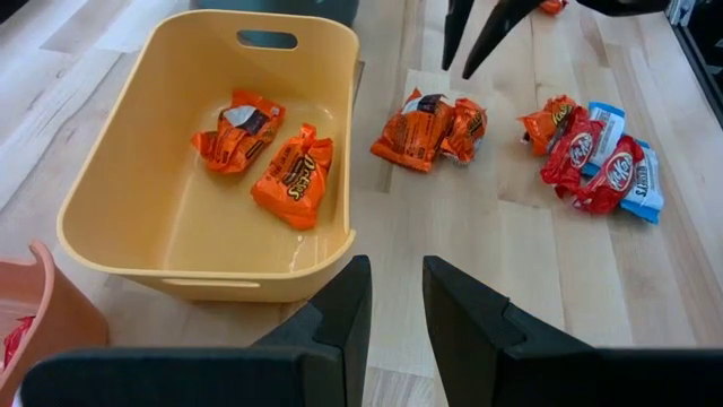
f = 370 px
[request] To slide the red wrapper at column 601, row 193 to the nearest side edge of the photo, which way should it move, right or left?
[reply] right
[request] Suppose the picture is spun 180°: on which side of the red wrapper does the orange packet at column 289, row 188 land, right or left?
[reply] right
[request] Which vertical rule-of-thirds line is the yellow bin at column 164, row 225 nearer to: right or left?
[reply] left
